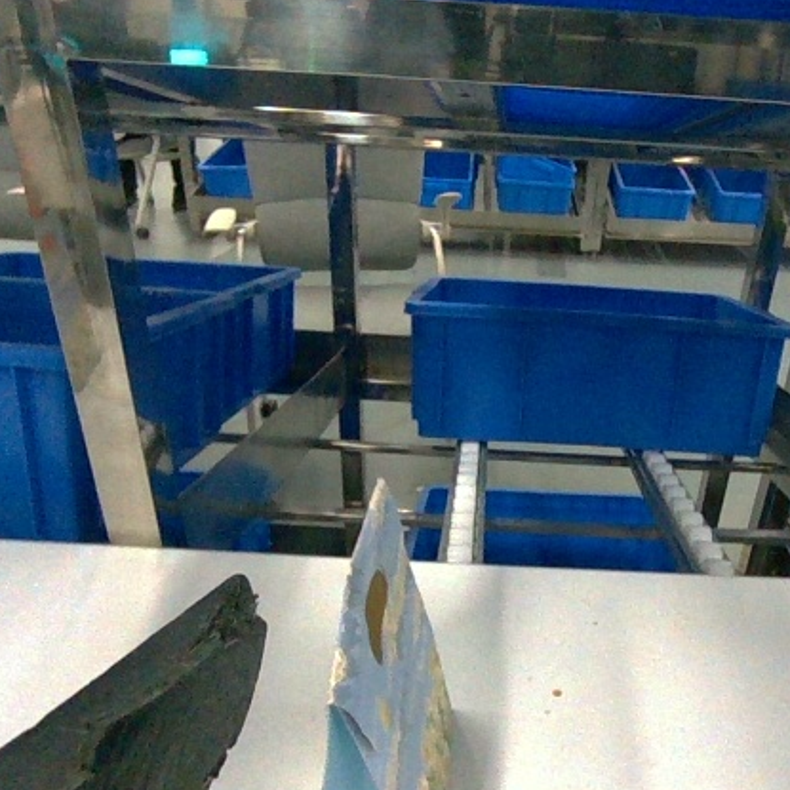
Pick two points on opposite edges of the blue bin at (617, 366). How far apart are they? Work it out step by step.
True span: about 44.0 cm
Edges: (414, 355), (775, 376)
Apparent span = sqrt((775 - 414)^2 + (376 - 355)^2) = 362 px
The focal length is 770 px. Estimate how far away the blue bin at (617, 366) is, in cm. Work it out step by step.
Depth = focal length * true span / apparent span = 770 * 44.0 / 362 = 93.6 cm
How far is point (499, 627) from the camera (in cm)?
48.2
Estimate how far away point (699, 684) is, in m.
0.45
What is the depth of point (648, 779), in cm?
39.2
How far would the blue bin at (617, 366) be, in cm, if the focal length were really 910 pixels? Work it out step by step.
Depth = focal length * true span / apparent span = 910 * 44.0 / 362 = 110.6 cm
